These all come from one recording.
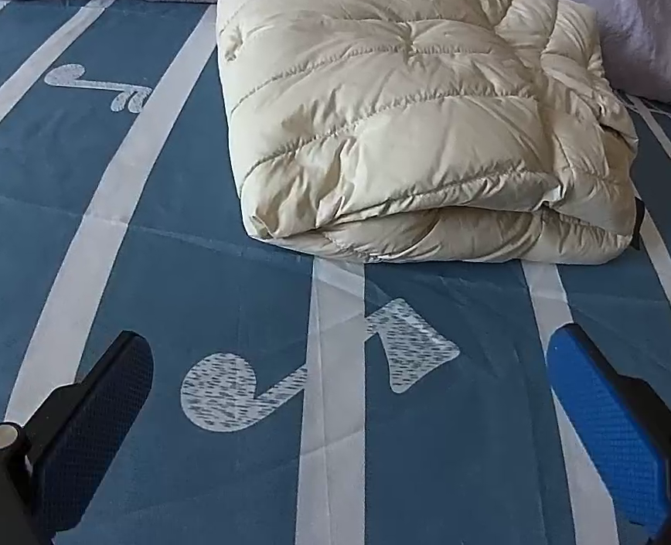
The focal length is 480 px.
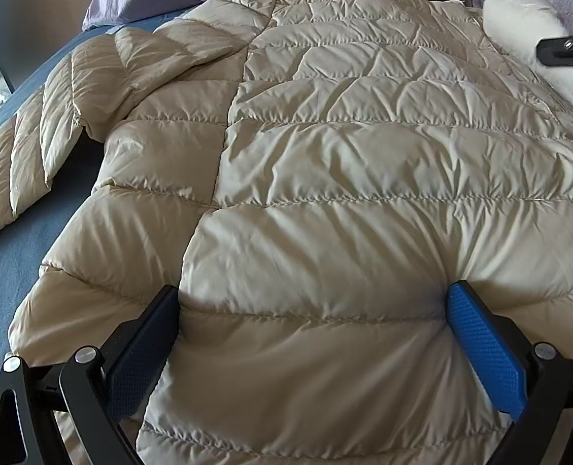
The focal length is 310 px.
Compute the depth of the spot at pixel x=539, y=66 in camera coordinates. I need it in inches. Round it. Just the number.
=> 5
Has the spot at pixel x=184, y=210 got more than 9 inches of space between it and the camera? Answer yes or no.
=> No
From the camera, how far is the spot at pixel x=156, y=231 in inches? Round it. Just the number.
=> 4
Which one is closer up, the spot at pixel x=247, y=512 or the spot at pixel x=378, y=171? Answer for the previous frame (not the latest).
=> spot at pixel x=247, y=512
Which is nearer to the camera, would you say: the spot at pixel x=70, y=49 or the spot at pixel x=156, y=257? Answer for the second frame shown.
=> spot at pixel x=156, y=257
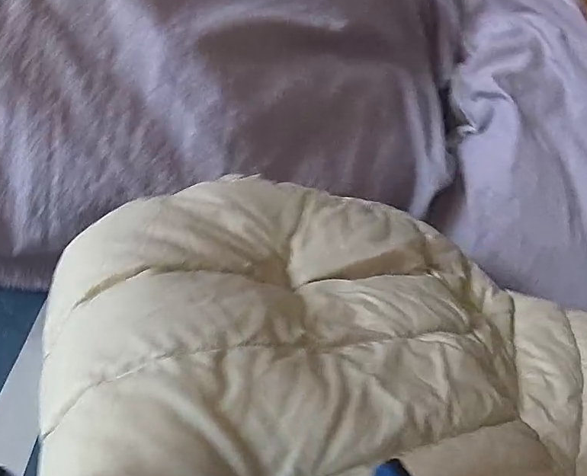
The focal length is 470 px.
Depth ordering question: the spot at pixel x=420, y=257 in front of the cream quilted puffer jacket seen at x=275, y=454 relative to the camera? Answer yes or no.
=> No
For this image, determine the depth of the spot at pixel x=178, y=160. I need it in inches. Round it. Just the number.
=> 10
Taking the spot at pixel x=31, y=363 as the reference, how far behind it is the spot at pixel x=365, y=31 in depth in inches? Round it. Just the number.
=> 4
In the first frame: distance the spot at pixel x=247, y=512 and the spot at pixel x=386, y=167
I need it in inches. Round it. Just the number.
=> 6
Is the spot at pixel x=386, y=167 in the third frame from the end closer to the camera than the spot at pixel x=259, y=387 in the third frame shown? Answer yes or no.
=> No
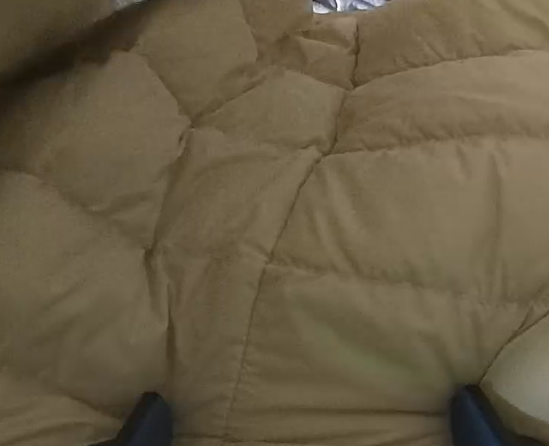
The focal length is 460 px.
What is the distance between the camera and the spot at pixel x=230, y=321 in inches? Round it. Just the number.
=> 4
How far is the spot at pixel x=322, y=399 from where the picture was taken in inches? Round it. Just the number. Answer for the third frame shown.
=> 5
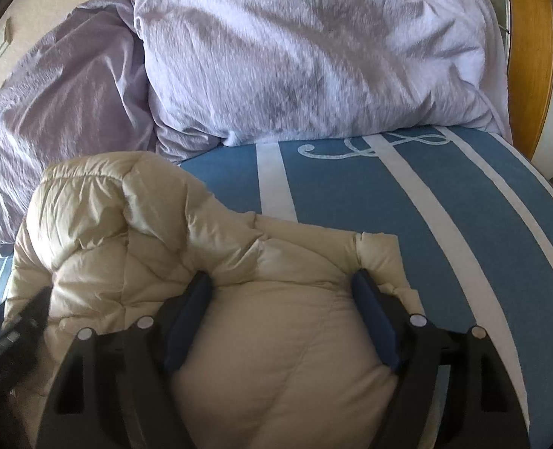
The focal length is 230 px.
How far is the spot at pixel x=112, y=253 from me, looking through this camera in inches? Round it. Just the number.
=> 4
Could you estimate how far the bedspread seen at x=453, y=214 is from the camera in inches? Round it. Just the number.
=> 6
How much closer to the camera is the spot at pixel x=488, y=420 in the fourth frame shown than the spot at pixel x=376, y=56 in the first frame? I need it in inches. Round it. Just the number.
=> 6
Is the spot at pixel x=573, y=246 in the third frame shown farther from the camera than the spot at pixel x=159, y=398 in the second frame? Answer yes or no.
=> Yes
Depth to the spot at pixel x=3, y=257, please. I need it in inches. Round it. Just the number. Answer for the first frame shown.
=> 8
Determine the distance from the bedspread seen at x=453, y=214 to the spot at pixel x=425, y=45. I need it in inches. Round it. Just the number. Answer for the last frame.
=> 9
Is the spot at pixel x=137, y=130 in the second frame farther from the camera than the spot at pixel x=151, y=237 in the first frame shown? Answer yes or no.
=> No
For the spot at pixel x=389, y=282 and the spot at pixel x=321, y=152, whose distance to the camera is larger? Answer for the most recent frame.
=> spot at pixel x=321, y=152
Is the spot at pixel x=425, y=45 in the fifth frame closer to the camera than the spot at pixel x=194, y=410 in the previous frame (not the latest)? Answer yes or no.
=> No
